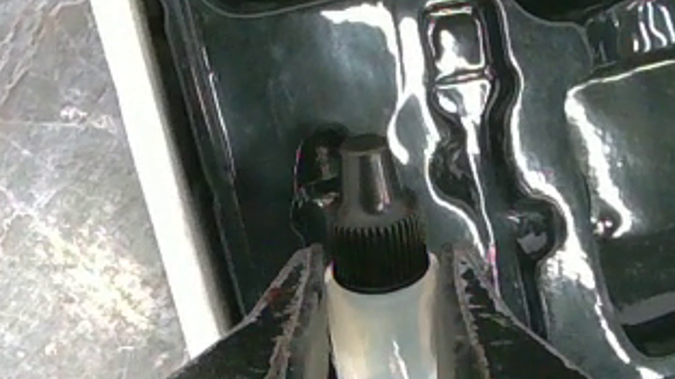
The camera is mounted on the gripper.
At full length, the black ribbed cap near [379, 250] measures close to 1 in.
